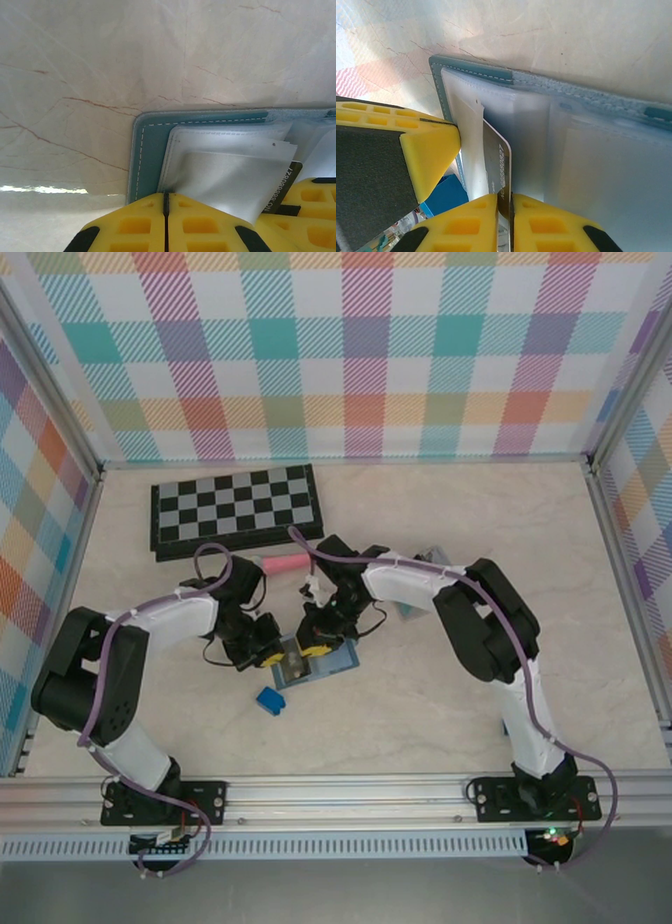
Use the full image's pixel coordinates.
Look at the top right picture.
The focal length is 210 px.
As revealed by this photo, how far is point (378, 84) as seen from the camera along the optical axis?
204 millimetres

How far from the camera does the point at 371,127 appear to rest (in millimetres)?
82

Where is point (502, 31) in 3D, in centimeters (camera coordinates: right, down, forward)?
(0.0, -3.3, 7.1)

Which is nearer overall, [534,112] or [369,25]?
[534,112]

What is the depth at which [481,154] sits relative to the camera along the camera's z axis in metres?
0.102

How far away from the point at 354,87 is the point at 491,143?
11.29 inches

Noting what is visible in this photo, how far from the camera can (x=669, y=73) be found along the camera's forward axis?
0.150 ft

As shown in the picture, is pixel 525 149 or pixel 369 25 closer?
pixel 525 149

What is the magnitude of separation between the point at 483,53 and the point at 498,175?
0.167 feet

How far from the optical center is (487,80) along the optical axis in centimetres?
8.3

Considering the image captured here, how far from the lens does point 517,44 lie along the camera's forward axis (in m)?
0.070

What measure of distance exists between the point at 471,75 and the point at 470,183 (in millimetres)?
75

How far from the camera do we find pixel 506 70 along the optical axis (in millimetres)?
76

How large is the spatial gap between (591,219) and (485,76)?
2.63 inches

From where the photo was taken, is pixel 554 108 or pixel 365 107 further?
pixel 365 107

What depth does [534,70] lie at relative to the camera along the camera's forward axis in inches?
2.75

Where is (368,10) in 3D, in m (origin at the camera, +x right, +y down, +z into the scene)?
(-0.090, -0.079, 0.138)
